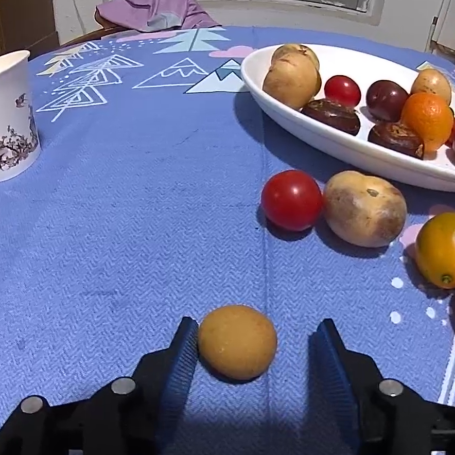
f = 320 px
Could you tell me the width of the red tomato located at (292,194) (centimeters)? 3.0 cm
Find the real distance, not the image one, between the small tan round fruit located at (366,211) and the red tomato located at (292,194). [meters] 0.036 m
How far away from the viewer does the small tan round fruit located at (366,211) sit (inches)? 5.6 in
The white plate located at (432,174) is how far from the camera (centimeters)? 15.7 cm
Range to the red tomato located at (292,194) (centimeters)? 14.7 cm
